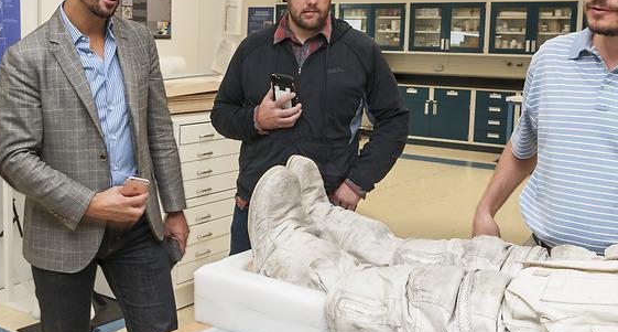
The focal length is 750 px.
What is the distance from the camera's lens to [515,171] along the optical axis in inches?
94.2

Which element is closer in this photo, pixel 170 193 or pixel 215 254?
pixel 170 193

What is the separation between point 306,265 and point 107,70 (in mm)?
901

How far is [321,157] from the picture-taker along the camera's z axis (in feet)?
8.50

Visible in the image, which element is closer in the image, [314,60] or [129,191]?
[129,191]

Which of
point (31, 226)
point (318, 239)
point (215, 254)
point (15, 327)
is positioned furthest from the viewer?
point (215, 254)

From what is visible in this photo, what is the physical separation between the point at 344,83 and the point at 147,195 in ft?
2.88

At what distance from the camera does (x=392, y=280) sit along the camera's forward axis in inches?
56.0

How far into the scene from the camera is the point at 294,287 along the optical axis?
1496 mm

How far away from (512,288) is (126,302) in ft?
3.97

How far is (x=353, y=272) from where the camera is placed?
4.85 ft

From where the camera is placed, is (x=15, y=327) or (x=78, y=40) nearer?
(x=78, y=40)

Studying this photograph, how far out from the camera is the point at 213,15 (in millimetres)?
5238

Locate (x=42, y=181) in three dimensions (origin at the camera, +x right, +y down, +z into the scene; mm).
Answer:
(-705, 40, 1929)

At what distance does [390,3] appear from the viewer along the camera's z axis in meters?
11.0

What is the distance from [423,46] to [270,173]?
31.2 ft

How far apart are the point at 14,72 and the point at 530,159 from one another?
154 centimetres

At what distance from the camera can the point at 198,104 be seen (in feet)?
12.6

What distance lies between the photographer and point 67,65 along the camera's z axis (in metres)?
1.98

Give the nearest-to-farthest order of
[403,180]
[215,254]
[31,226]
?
[31,226] → [215,254] → [403,180]

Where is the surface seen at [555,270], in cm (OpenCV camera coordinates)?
(43, 19, 140)

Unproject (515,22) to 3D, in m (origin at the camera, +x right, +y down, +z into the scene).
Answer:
(2.67, -1.88, 10.40)

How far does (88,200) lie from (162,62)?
8.24 feet
